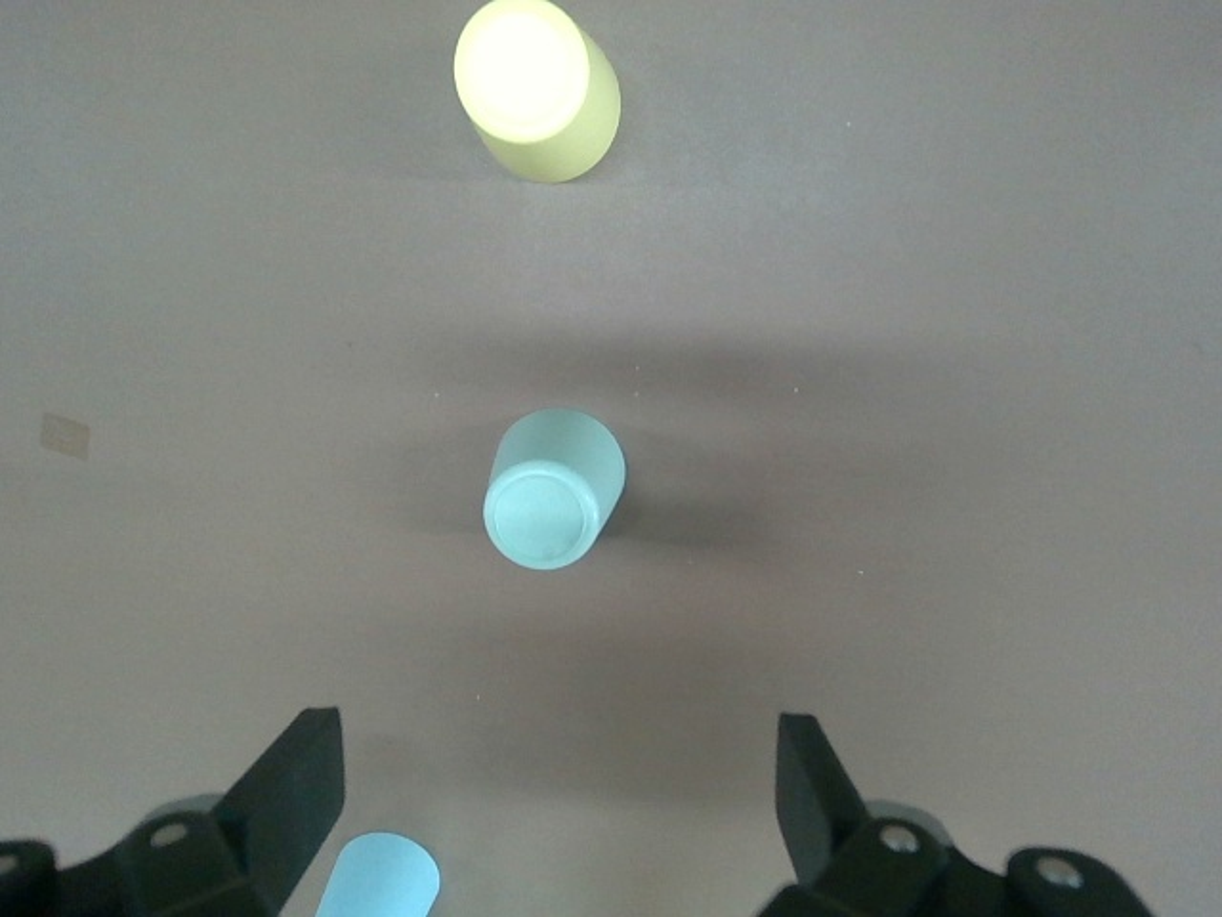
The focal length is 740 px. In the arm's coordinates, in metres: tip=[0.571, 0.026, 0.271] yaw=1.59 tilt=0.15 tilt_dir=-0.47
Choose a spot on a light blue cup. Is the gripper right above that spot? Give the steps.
Light blue cup: pixel (558, 467)
Going straight down, the gripper lands at: (626, 446)
Gap right in the image ≈ -0.029 m
Gap up in the image ≈ 0.009 m, ignoring height (the point only appears below the landing spot because of the viewpoint)
Image right, in the arm's axes = (cos(yaw), sin(yaw)) = (cos(1.59), sin(1.59)) = (-0.019, 1.000)
Image up, in the arm's axes = (-sin(yaw), cos(yaw)) = (-1.000, -0.019)
Move = gap right · image right + gap up · image up = -0.029 · (-0.019, 1.000) + 0.009 · (-1.000, -0.019) = (-0.008, -0.029) m
Target = tip + move = (0.571, 0.026) + (-0.008, -0.029) = (0.563, -0.003) m
Distance to move = √((-0.008)² + (-0.029)²) = 0.030 m
Lined up (within 0.02 m)? 0.030 ≥ 0.02, so no
